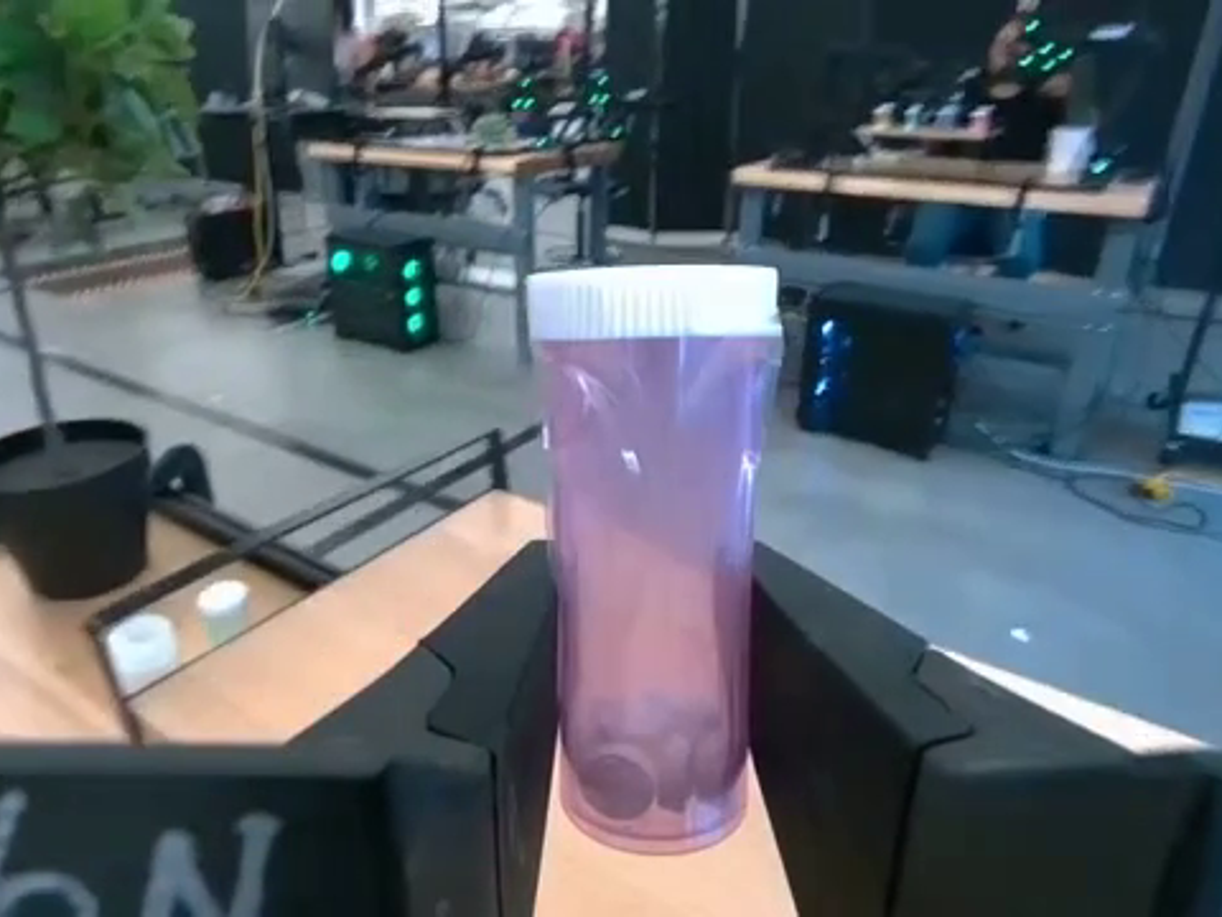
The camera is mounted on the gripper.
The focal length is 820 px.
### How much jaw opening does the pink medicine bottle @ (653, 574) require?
2.1 centimeters

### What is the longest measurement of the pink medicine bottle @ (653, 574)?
6.2 centimeters

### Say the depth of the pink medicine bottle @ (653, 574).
8.5 centimeters

